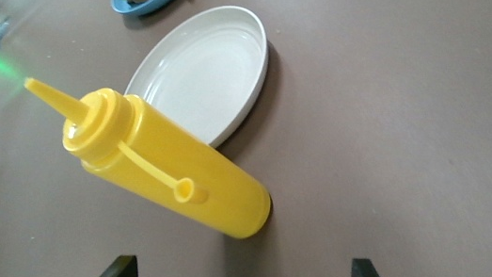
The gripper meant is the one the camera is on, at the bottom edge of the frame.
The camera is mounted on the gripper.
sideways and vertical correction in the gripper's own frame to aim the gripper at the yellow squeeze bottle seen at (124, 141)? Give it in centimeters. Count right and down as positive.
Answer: (-6.1, -5.4)
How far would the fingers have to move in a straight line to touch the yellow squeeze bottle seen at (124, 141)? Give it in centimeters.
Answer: 8.4
